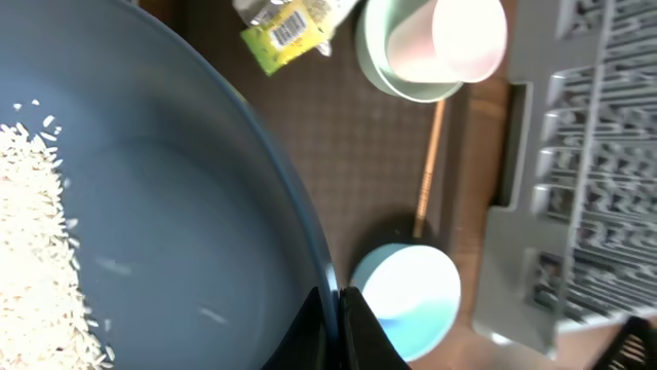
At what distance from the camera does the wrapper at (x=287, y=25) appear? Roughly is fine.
26cm

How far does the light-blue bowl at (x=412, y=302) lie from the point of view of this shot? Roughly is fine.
38cm

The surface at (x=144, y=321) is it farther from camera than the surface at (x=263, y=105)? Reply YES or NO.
NO

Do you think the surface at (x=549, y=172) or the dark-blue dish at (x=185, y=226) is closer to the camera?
the dark-blue dish at (x=185, y=226)

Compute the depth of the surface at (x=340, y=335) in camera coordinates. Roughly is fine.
7cm

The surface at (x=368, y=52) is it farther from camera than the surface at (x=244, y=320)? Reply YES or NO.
YES

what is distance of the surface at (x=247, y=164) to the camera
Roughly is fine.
11cm

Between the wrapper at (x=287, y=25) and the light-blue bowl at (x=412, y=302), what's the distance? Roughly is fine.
31cm

